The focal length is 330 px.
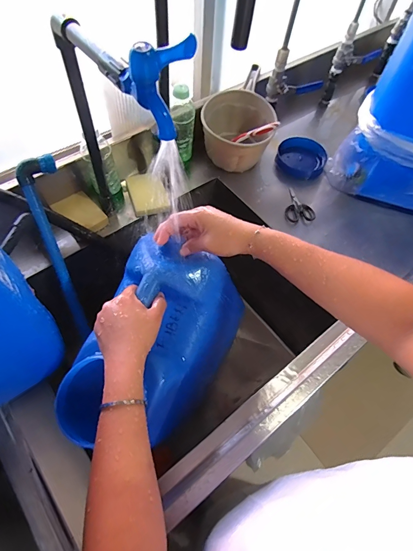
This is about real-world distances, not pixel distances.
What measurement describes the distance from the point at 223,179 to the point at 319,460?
3.731ft

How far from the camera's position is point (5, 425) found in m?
0.51

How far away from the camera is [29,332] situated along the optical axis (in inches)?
17.04

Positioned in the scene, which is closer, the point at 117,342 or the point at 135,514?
the point at 135,514

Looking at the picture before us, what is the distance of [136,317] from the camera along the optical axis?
424mm

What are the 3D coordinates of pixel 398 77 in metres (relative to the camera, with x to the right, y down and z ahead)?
(0.325, -0.334, 0.558)

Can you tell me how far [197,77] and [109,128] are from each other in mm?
259

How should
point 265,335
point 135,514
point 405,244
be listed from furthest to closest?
point 265,335, point 405,244, point 135,514

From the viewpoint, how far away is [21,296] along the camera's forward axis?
0.42 metres

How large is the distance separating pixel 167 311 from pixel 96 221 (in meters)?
0.28

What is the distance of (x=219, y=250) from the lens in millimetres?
444

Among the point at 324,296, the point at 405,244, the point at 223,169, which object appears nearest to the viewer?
the point at 324,296

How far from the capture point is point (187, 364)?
0.50m

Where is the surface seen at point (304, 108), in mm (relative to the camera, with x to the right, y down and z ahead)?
(293, -497, 983)

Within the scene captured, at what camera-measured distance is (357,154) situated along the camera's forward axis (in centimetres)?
69.9

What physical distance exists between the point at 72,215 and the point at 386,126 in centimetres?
62.6

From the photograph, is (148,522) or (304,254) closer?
(148,522)

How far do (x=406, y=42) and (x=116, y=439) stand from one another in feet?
2.40

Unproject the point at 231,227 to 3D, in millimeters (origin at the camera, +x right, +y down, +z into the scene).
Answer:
(33, -64, 436)

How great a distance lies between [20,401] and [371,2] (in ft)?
4.71

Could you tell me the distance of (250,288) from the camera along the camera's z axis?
99.0 centimetres

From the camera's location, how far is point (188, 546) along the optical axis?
27.47 inches
